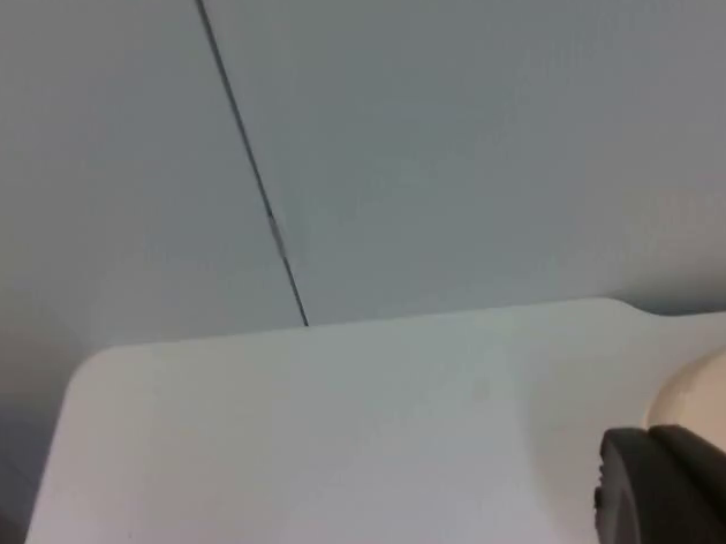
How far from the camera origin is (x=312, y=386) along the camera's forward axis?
1.958 feet

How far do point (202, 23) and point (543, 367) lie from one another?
1.215 feet

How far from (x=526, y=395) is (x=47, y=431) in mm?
508

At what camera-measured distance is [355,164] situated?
485mm

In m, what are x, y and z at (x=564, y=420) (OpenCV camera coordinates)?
(0.156, 0.115, 0.548)

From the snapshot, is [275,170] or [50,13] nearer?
[50,13]

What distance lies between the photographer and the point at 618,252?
0.575 meters

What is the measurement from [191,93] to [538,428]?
13.78 inches

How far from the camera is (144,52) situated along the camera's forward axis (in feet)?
1.343

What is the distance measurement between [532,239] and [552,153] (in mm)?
89

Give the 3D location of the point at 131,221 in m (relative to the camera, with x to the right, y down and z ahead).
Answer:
(-0.167, -0.036, 0.517)

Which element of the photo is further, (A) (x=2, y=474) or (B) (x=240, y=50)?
(A) (x=2, y=474)

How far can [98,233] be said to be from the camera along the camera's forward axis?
1.720 ft

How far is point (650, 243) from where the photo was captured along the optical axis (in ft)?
1.864

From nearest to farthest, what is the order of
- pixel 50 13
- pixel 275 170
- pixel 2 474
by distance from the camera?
pixel 50 13, pixel 275 170, pixel 2 474

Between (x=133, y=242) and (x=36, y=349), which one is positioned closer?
(x=133, y=242)

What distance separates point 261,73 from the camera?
0.424m

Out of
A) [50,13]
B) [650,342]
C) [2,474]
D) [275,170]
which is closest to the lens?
[50,13]

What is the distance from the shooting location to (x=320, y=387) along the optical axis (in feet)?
1.952

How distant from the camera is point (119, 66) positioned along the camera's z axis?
16.36 inches

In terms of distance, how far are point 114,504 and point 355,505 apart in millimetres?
187

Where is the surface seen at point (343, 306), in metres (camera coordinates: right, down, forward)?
(-0.017, 0.030, 0.614)

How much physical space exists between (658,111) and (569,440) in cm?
24.6
